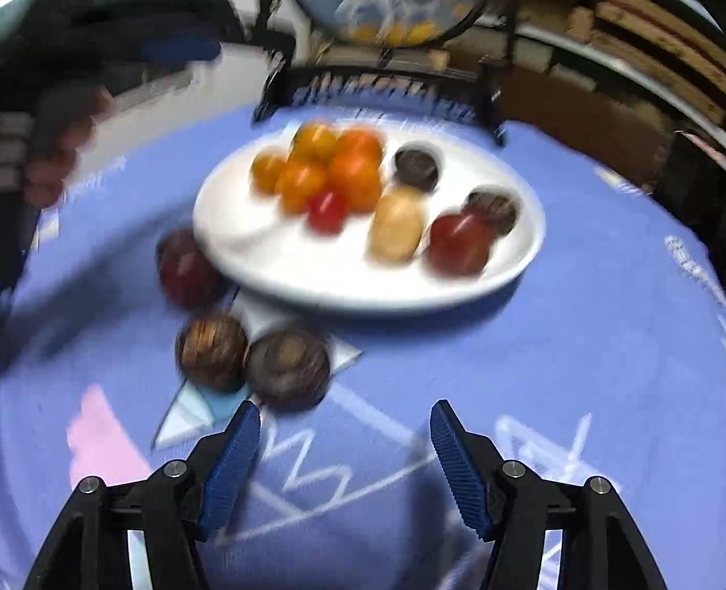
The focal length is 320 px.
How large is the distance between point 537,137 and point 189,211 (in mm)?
591

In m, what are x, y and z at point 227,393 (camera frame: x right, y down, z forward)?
(-0.063, 0.045, 0.134)

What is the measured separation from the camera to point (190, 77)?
100.6 cm

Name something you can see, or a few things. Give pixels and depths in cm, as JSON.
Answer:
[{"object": "blue patterned cloth", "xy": [578, 345], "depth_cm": 16.7}, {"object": "white plate", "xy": [324, 277], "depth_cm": 18.6}]

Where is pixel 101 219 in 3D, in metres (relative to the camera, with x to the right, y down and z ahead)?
(-0.278, -0.090, 0.251)

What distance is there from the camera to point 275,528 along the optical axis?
0.319 ft

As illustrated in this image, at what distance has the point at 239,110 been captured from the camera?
0.51 metres

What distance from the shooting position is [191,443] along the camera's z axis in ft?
0.39

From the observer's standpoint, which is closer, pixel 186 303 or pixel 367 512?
pixel 367 512

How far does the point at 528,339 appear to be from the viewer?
0.17m

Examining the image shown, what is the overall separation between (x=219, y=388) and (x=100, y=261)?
0.19 meters

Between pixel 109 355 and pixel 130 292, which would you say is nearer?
pixel 109 355

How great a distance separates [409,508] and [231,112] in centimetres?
65.7

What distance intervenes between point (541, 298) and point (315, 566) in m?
0.20

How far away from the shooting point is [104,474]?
0.317ft

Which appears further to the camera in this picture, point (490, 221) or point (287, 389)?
point (490, 221)

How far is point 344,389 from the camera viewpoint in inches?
5.68

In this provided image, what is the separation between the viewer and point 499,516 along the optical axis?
0.190ft
